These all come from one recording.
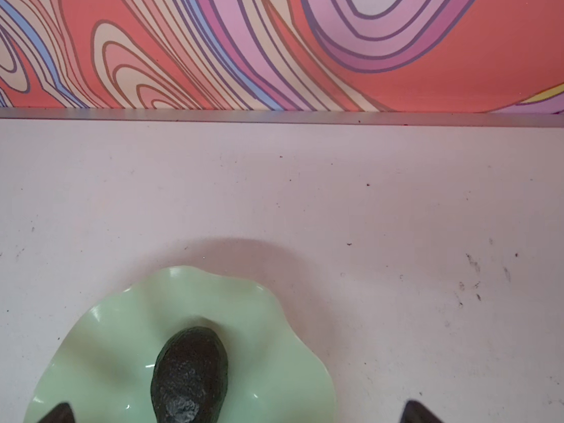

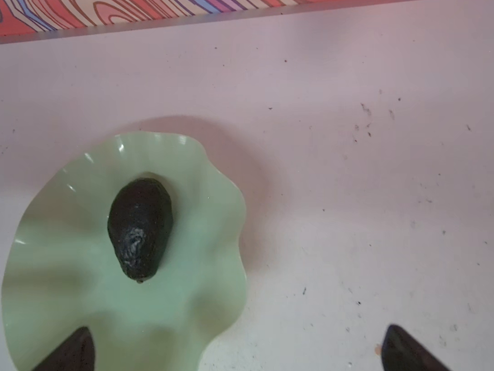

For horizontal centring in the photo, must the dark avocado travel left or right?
right
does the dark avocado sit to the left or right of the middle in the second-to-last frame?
left
